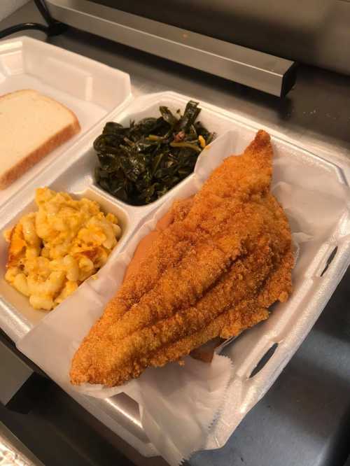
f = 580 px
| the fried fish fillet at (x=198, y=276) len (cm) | 20.3 |
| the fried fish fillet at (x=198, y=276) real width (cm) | 9.1 |
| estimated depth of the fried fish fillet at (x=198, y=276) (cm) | 39.5 |
